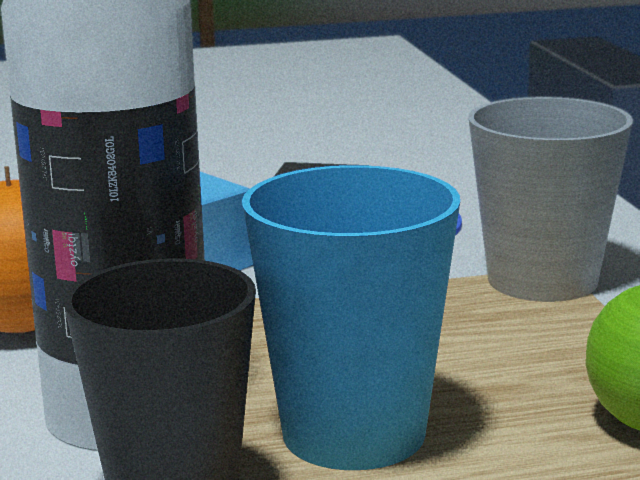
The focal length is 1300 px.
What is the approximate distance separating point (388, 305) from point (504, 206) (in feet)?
0.644

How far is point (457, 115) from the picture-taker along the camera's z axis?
106.0 cm

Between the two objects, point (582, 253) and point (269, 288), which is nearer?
point (269, 288)

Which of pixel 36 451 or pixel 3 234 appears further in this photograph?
pixel 3 234

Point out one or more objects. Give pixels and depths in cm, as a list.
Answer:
- cup [352, 305]: 50.3 cm

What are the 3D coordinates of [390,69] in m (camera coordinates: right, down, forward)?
(0.066, -0.160, 1.216)

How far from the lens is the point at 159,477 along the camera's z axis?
0.486 m

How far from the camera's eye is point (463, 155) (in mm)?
956

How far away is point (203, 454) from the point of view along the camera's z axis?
0.487 metres

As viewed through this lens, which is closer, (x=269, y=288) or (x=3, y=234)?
(x=269, y=288)

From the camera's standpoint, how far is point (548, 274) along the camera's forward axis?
0.691m

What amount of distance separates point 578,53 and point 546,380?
2209 millimetres

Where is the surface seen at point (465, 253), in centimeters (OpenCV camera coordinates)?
(8.6, 0.8, 77.1)

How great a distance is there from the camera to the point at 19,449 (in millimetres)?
563

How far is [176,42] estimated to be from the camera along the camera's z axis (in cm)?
51.7

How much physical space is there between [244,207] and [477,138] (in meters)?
0.202

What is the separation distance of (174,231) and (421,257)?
106mm

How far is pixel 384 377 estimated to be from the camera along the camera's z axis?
1.709 ft
